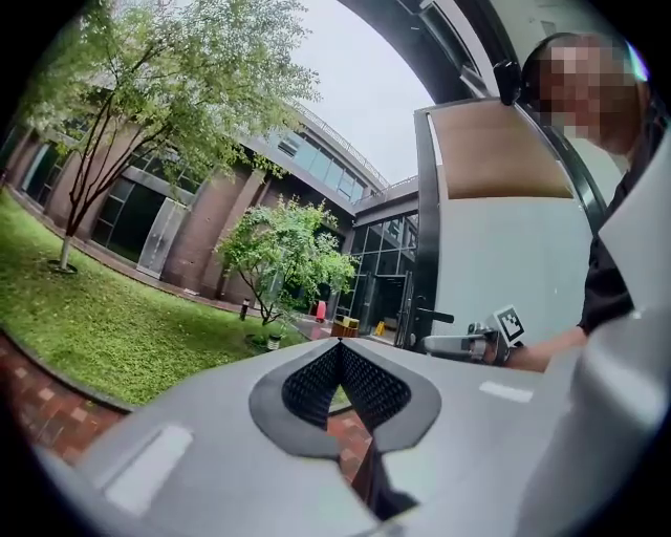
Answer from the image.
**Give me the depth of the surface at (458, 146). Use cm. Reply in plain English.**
Measured from the camera, the surface at (458, 146) is 53.3 cm away.

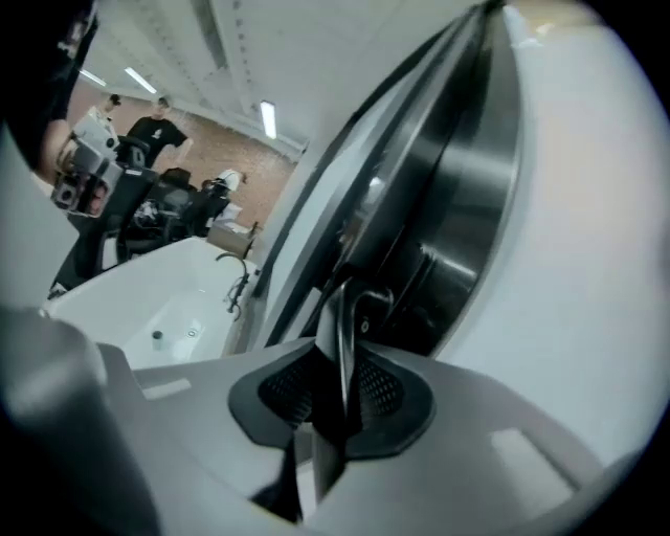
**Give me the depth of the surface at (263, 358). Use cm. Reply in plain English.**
Measured from the camera, the surface at (263, 358) is 7.0 cm away.

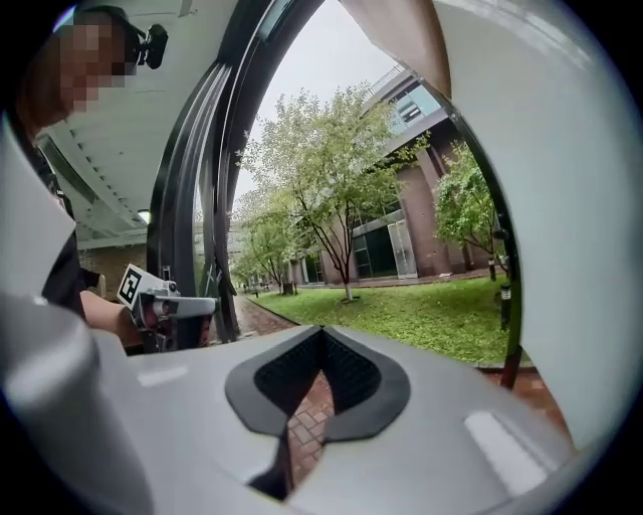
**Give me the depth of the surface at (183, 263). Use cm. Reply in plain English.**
Measured from the camera, the surface at (183, 263) is 36.1 cm away.

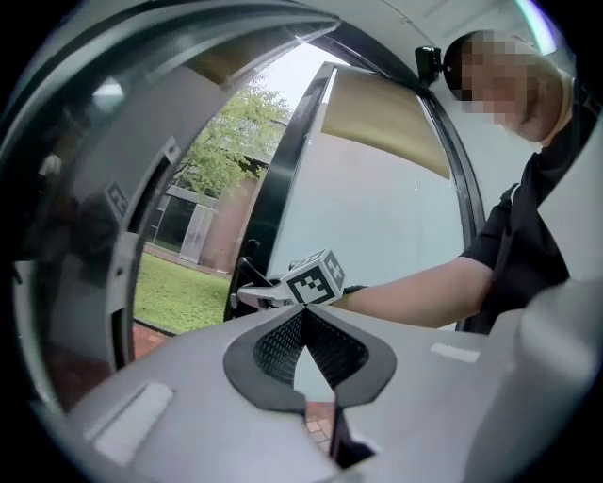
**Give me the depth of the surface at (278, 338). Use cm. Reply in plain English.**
Measured from the camera, the surface at (278, 338) is 7.6 cm away.

